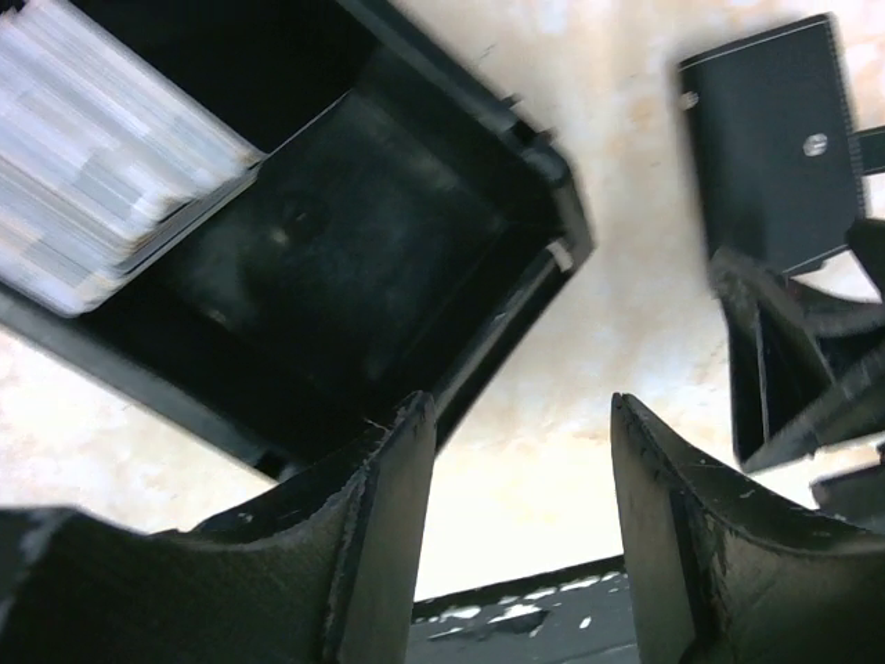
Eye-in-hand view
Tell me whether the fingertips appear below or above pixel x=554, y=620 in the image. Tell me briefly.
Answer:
The fingertips appear above pixel x=554, y=620 in the image.
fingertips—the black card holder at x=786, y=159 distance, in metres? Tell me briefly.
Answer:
The black card holder at x=786, y=159 lies roughly 0.189m from the fingertips.
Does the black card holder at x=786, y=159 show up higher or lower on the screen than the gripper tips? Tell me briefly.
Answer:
In the picture, the black card holder at x=786, y=159 appears higher than the gripper tips.
